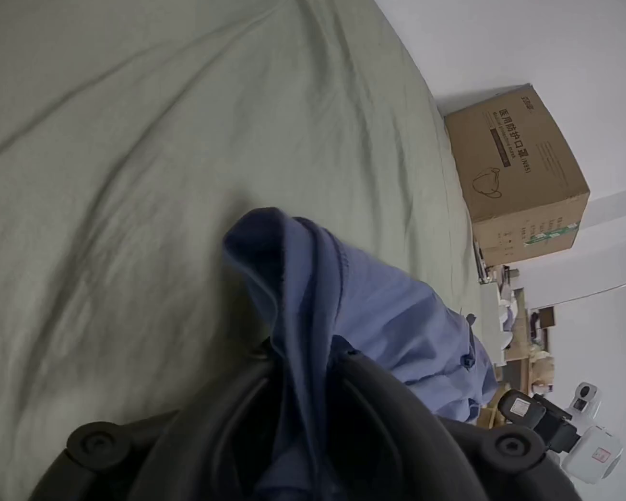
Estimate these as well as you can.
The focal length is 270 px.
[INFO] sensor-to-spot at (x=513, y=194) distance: 80 cm
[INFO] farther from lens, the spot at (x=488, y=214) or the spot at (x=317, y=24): The spot at (x=488, y=214)
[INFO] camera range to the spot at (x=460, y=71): 87 cm
